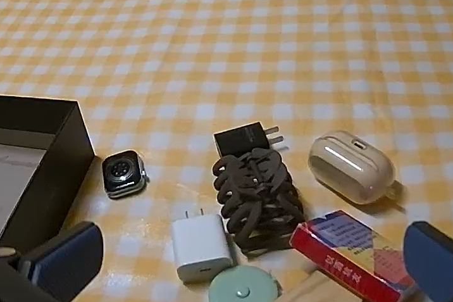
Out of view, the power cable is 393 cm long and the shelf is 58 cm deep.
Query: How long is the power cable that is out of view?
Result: 393 cm
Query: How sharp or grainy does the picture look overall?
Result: Slightly soft and grainy
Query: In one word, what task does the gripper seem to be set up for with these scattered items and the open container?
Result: Packing
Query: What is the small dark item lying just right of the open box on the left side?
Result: A smartwatch without its strap
Query: Farther one, the red card box located at (358,262) or the empty black box located at (70,138)?
Result: The empty black box.
